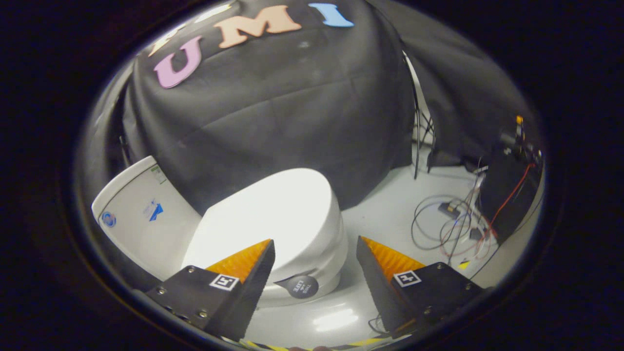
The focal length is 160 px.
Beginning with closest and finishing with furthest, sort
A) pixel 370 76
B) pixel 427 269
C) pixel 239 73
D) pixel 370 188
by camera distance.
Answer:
pixel 427 269
pixel 239 73
pixel 370 76
pixel 370 188

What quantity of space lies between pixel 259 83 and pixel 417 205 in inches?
38.18

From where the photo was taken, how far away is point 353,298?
1.333 ft

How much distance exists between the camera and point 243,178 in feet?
2.291

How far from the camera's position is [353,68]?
1.738 feet

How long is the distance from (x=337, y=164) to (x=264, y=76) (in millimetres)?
572

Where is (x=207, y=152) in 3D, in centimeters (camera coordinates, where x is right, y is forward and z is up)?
(-49.5, 59.9, 15.5)

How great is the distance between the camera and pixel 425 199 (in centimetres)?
68.0

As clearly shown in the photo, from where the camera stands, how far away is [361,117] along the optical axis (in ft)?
2.168

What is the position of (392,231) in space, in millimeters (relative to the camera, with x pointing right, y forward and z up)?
(337, 623, -252)

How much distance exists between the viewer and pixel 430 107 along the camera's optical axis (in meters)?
0.600

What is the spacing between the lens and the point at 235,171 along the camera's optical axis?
674 mm

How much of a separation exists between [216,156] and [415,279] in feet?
2.565

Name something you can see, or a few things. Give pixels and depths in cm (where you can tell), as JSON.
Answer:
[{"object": "floor", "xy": [385, 214], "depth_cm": 72.7}, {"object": "booth wall", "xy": [273, 107], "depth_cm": 58.1}, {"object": "tank", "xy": [141, 214]}]

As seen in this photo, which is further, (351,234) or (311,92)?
(351,234)

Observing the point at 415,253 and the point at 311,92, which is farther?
the point at 311,92

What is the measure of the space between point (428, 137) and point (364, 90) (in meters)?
0.677

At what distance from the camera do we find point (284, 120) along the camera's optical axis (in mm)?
620
